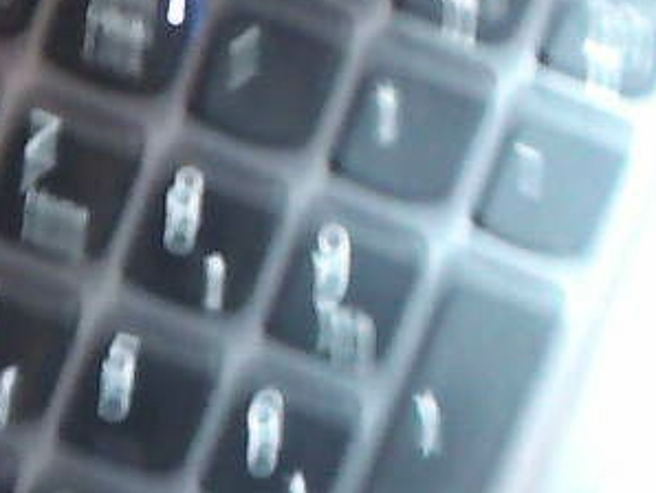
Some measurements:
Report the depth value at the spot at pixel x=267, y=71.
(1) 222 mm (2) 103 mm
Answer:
2
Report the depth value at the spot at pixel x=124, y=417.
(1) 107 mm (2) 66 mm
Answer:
1
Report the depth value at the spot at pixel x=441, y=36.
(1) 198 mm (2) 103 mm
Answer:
2
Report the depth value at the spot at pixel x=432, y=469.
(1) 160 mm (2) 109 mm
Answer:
2
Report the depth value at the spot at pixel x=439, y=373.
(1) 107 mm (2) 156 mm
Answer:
1
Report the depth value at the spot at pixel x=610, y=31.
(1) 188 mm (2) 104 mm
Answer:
2
